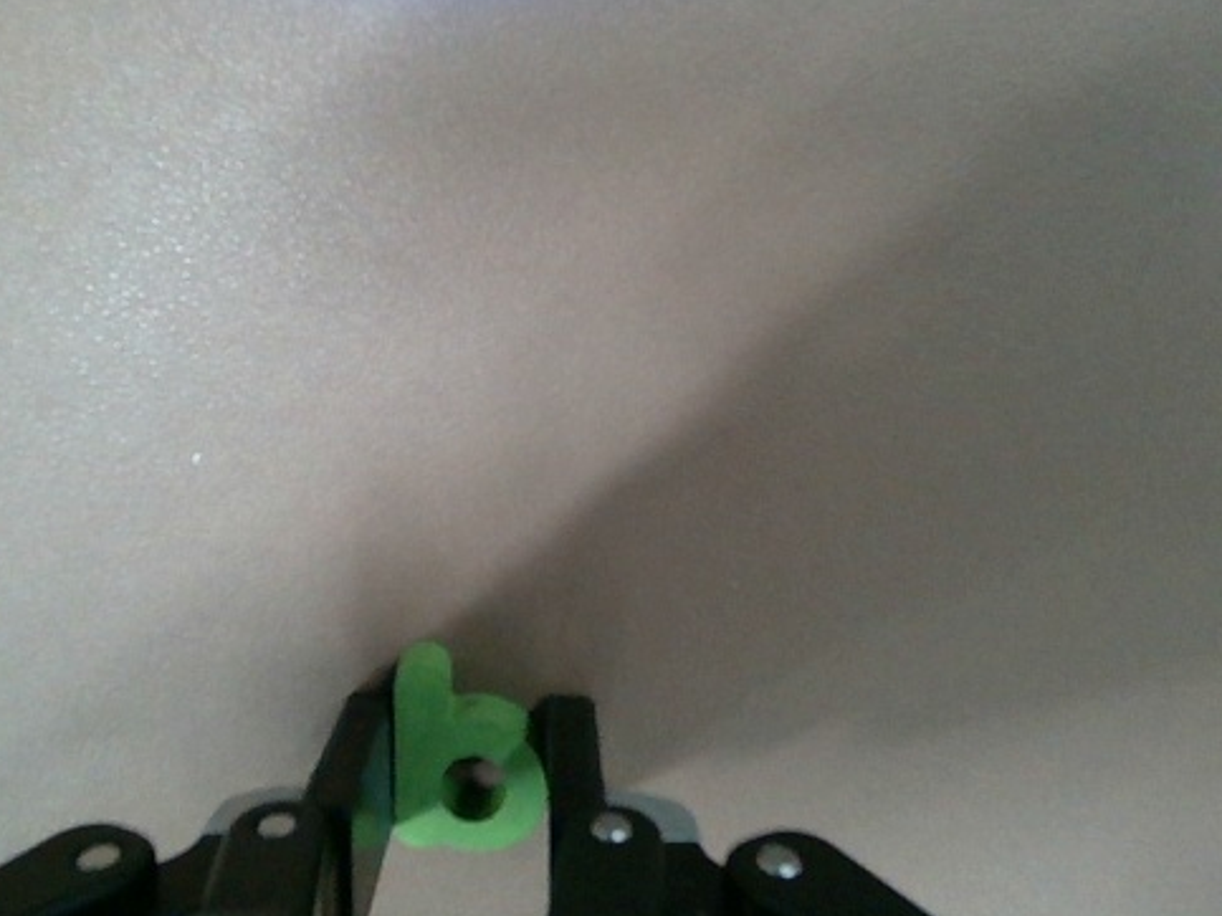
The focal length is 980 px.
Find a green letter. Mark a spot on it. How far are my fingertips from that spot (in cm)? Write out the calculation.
Where the fingertips would meet: pixel (475, 755), depth: about 16.4 cm
Green letter: pixel (451, 760), depth: about 14.4 cm
Forward = object depth - fingertip depth = 14.4 - 16.4 = -2.0 cm
Right of the fingertips: about -0.2 cm
Down from the fingertips: about -0.7 cm
Straight-line distance = sqrt(forward^2 + right^2 + down^2) = sqrt((-2.0)^2 + (-0.2)^2 + (-0.7)^2) = 2.1 cm
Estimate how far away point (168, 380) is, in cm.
14.5
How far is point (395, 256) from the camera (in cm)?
14.0
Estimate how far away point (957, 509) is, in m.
0.15
